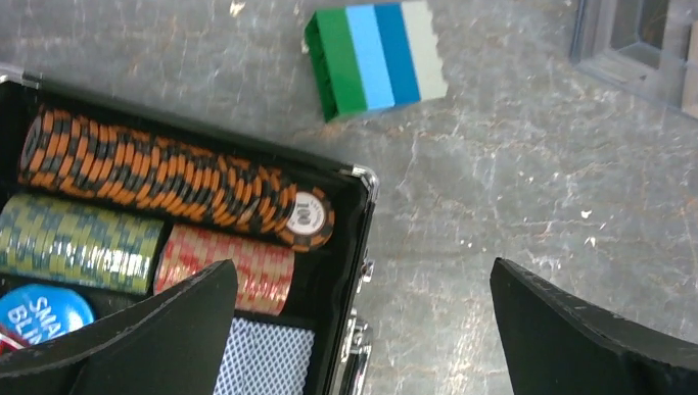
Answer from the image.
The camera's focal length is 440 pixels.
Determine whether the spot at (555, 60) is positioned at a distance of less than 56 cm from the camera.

Yes

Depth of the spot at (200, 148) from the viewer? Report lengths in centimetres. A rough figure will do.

25 cm

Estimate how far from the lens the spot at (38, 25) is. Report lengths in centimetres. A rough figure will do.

25 cm

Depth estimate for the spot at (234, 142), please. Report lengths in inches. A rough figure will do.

10 in

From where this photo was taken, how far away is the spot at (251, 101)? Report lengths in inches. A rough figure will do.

11 in

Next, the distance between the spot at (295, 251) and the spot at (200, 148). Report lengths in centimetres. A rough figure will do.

8 cm

